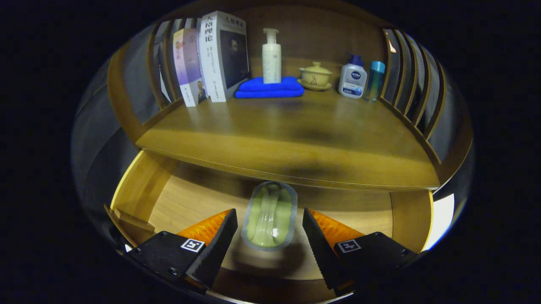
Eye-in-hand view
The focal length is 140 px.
i need the depth for the folded blue towel
Answer: around 0.24 meters
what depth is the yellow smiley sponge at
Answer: not in view
Tell me the depth offset from pixel (317, 233) to pixel (197, 200).
Answer: around 0.13 meters
